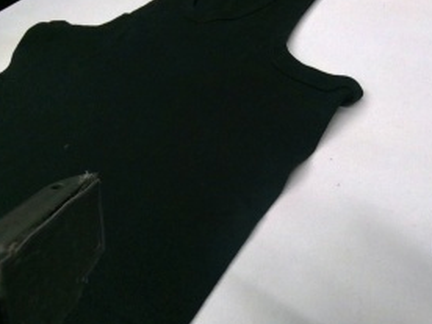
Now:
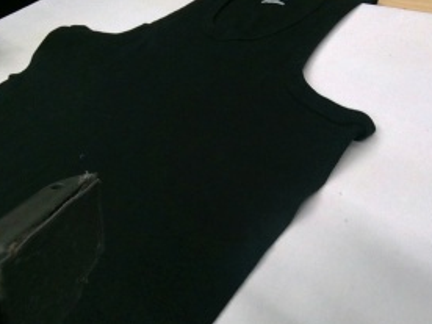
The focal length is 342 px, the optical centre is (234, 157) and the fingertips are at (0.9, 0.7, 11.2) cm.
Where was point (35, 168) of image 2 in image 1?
[20, 162]
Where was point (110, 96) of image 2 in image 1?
[93, 86]
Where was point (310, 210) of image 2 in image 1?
[301, 177]
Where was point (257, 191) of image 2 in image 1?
[245, 164]
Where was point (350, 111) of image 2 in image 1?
[336, 77]
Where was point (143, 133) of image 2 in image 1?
[128, 119]
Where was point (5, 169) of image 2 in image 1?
out of view
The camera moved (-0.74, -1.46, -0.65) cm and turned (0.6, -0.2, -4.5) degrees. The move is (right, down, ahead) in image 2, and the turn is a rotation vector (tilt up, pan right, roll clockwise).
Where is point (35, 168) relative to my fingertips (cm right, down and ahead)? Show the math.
Match in image 1: (20, 162)
Lens distortion: small
Without the rotation = (20, 162) rotated by (-0.6, 0.2, 4.5) degrees = (22, 149)
Disparity in y = 149 - 168 = -19 px
Pixels from centre = 149 - 157 = -8 px
Depth = (focal length * move down - pixels from centre * move ahead) / disparity = (342 * (-1.46) - (-8) * (-0.65)) / (-19) = (-499.32 - 5.2) / (-19) = -504.52 / (-19) = 26.6 cm
Right of the camera: about -15.7 cm
Down from the camera: about 0.8 cm
From the fingertips = (right, down, depth) - fingertips = (-15.7, 0.8, 26.6) - (0.9, 0.7, 11.2) = (-16.6, 0.1, 15.4) cm
Would closing now pinch that exact spot? no
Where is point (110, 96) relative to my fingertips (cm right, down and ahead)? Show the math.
Match in image 1: (93, 86)
Lens distortion: small
Without the rotation = (93, 86) rotated by (-0.6, 0.2, 4.5) degrees = (101, 79)
Disparity in y = 79 - 96 = -17 px
Pixels from centre = 79 - 157 = -78 px
Depth = (focal length * move down - pixels from centre * move ahead) / disparity = (342 * (-1.46) - (-78) * (-0.65)) / (-17) = (-499.32 - 50.7) / (-17) = -550.02 / (-17) = 32.4 cm
Right of the camera = (x - centre x) * depth / focal length = (110 - 234) * 32.4 / 342 = -11.7 cm
Down from the camera = (y - centre y) * depth / focal length = (96 - 157) * 32.4 / 342 = -5.8 cm
From the fingertips = (right, down, depth) - fingertips = (-11.7, -5.8, 32.4) - (0.9, 0.7, 11.2) = (-12.6, -6.5, 21.2) cm
Would closing now pinch that exact spot? no
